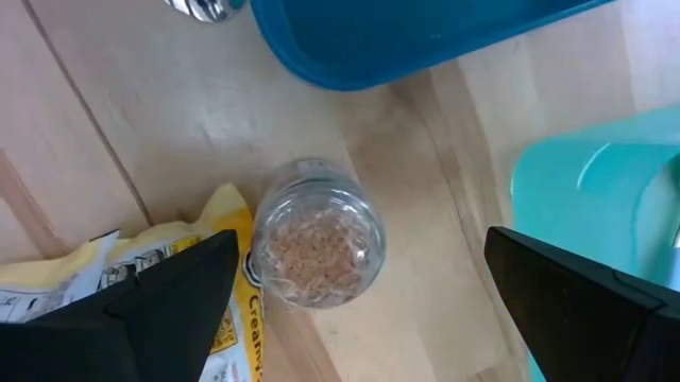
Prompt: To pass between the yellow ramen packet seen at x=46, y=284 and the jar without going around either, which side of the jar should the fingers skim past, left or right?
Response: Left.

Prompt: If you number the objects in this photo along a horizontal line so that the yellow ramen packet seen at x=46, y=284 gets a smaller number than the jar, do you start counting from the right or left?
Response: Left.

